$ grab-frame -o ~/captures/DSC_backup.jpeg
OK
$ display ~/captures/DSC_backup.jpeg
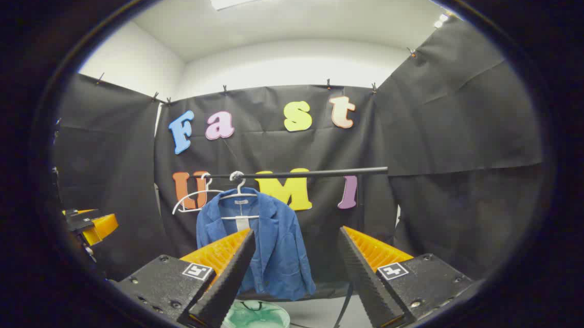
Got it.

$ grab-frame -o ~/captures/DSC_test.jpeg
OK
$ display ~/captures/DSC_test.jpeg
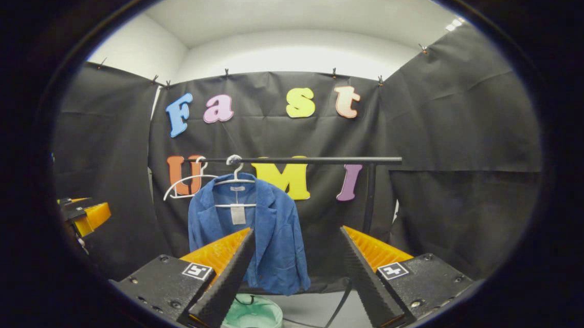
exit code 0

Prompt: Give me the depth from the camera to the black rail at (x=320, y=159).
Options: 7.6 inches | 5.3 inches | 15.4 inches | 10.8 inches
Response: 15.4 inches

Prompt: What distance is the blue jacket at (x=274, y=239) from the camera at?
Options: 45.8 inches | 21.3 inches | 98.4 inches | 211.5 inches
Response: 21.3 inches

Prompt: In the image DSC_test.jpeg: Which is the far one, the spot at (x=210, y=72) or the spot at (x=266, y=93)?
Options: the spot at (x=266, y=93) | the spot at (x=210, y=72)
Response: the spot at (x=210, y=72)

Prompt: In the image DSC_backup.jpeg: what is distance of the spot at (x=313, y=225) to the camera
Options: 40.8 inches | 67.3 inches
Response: 40.8 inches

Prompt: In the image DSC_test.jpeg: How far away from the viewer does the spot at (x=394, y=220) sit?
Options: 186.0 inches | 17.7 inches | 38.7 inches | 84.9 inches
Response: 38.7 inches

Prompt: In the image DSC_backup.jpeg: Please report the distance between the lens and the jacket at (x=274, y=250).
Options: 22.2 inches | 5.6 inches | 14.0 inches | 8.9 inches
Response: 22.2 inches

